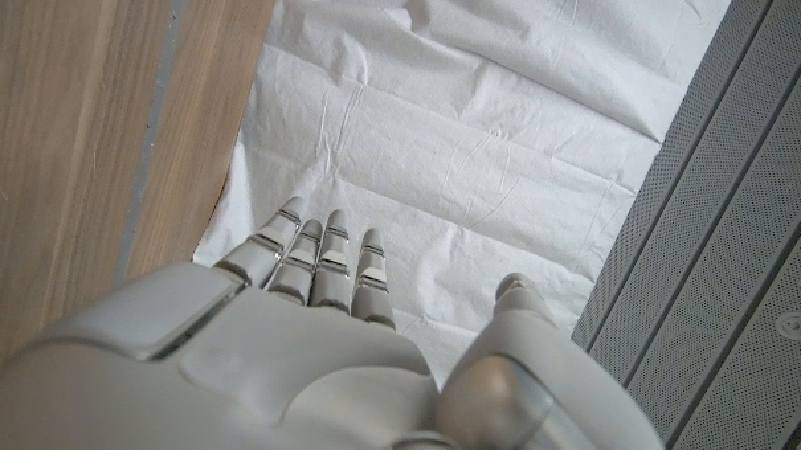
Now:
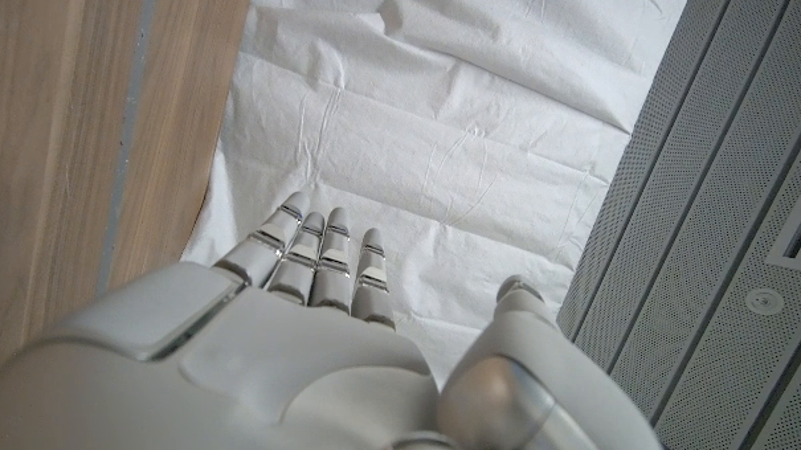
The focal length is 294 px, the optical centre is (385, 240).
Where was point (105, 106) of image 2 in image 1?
[134, 87]
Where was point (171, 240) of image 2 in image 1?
[189, 228]
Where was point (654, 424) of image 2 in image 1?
[671, 447]
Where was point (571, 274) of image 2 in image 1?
[591, 285]
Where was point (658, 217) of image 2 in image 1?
[683, 232]
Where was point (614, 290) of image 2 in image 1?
[632, 305]
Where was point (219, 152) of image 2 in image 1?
[239, 143]
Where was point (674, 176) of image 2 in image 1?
[701, 190]
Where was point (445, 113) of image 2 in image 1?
[468, 113]
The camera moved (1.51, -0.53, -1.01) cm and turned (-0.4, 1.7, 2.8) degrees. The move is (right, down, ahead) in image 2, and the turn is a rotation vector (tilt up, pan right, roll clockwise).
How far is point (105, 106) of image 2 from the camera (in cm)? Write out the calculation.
In image 1: (134, 87)
Lens distortion: small, but non-square pixels can throw off triangulation
Depth ≈ 27.0 cm
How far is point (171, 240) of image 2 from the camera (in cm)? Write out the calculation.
In image 1: (189, 228)
Lens distortion: small
Without the rotation = (189, 228) rotated by (0.4, -1.7, -2.8) degrees = (176, 236)
Shift in x = 176 − 171 = 5 px, too small to triangulate
Depth ≈ 48.8 cm
